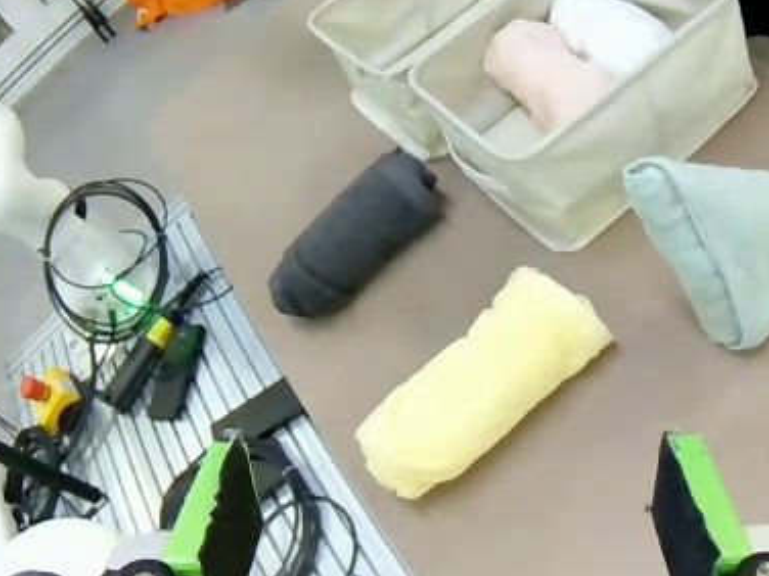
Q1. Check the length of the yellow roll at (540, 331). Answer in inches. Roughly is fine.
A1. 9 inches

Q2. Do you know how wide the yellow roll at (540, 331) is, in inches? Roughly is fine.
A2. 3 inches

